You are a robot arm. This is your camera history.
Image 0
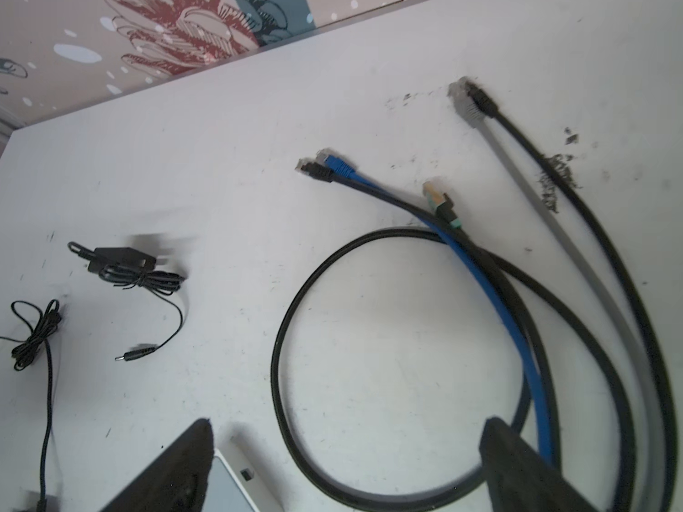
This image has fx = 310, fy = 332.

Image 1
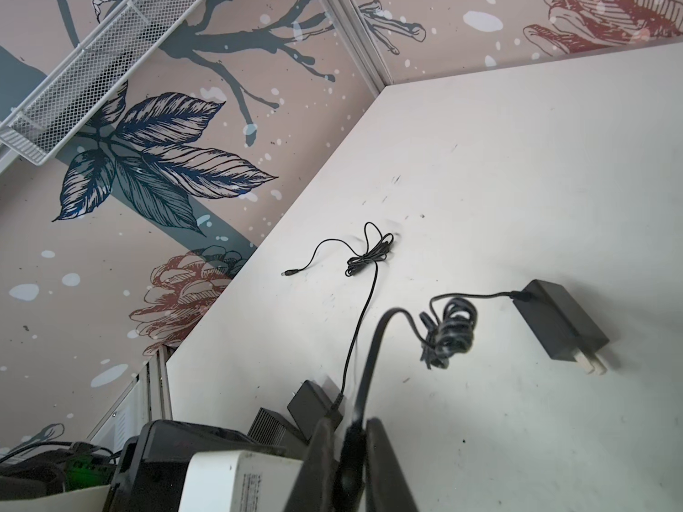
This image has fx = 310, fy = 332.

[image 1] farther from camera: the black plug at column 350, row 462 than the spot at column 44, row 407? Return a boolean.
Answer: false
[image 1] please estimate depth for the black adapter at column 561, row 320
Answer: 21.1 cm
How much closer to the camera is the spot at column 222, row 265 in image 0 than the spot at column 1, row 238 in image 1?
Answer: 17.8 cm
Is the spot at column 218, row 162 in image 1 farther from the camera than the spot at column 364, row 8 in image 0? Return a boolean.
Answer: true
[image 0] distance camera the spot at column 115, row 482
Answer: 27.1 cm
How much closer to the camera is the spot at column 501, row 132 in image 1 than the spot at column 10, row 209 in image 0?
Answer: 10.3 cm
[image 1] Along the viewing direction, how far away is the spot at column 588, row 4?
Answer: 36.8 cm
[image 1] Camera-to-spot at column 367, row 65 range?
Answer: 68.9 cm
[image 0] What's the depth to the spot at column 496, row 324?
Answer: 20.9 cm
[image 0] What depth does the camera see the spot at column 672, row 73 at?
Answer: 22.0 cm
